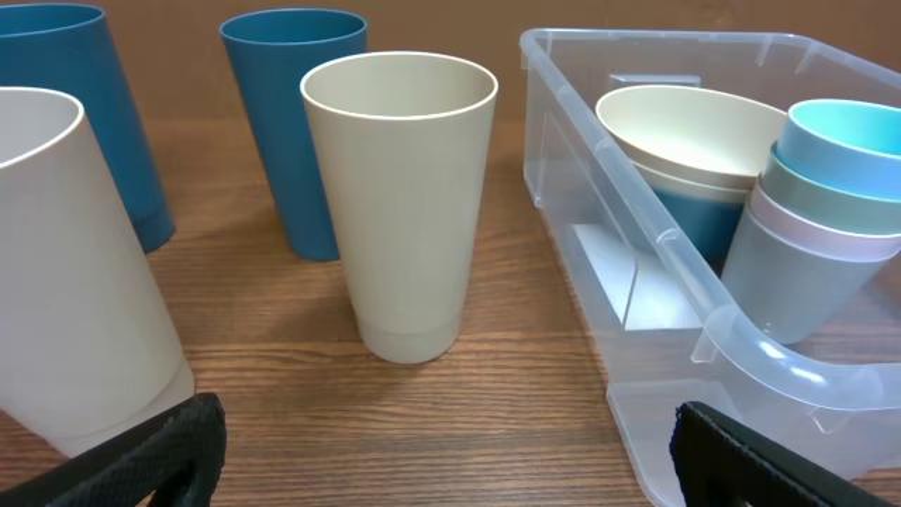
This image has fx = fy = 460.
If the light blue cup near (x=849, y=159) drifted to the left in the image and the dark blue cup near (x=304, y=44) didn't move, would the two get closer horizontally?
Yes

Dragging the light blue cup near (x=849, y=159) to the left in the image: toward the centre or away from the centre?
Toward the centre

Would the container near (x=811, y=392) appear on the right or left if this photo were shown unmirrored?
Right

As the camera sees it, are both 'the gripper isn't right of the dark blue cup near (x=304, y=44)' and 'the dark blue cup near (x=304, y=44) isn't left of the gripper' true?
No

